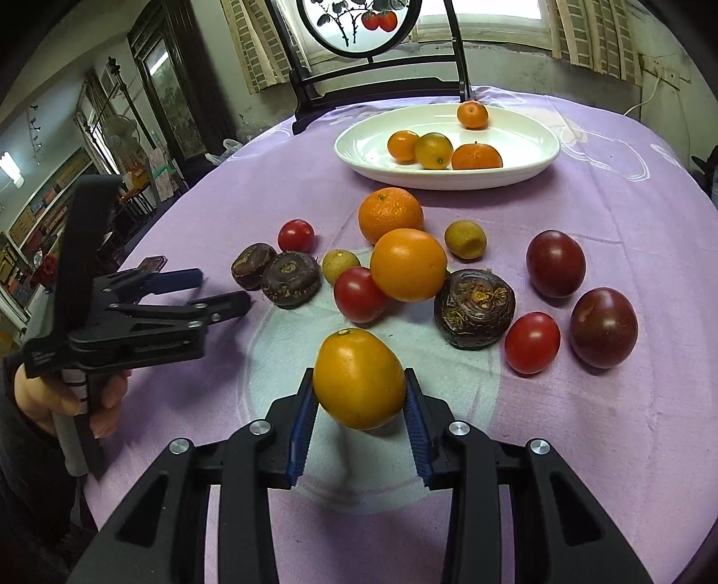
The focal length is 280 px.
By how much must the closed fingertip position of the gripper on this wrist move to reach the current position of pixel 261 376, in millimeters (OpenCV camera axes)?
(-62, 7, 32)

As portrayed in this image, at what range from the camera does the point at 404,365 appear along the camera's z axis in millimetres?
143

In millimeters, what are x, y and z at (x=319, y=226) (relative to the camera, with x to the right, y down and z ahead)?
(-37, -72, 240)

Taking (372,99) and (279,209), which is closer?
(279,209)

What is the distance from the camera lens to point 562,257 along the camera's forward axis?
12.0cm

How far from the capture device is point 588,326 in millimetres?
99

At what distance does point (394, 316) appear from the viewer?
164mm

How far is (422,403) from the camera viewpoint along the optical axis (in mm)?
91

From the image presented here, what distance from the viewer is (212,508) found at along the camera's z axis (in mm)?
112

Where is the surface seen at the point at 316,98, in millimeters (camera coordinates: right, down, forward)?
(-99, -461, 483)

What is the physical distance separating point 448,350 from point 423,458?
7.8 cm

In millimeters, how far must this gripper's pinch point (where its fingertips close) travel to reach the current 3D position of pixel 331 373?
36

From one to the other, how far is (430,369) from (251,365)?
0.364 feet

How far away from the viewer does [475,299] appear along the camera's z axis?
12.9 centimetres

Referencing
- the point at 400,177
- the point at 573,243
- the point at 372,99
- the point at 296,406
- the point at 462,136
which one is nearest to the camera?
the point at 296,406

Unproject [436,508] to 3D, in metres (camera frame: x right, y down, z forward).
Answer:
(0.034, 0.090, 0.095)

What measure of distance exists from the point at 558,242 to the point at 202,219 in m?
0.41

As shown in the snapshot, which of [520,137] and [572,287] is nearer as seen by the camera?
[572,287]

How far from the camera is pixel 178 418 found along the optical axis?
0.510 ft

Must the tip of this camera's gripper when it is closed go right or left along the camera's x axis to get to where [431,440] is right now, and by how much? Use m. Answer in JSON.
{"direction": "right", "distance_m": 0.020}

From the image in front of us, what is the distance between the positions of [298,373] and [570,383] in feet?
0.50

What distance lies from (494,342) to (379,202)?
11.5 centimetres

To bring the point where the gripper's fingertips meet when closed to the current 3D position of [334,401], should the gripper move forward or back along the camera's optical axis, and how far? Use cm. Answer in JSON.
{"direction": "back", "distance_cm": 3.2}

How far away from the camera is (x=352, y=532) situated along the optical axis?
0.313 feet

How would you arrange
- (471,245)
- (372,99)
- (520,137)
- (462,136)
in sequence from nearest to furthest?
(471,245) → (520,137) → (462,136) → (372,99)

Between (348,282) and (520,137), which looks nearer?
(348,282)

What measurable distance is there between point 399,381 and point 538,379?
0.255 ft
